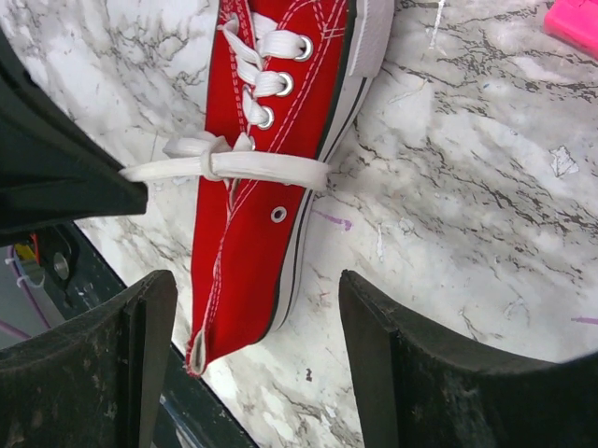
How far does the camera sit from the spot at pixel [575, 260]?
0.170 m
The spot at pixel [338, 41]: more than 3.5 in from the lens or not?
Yes
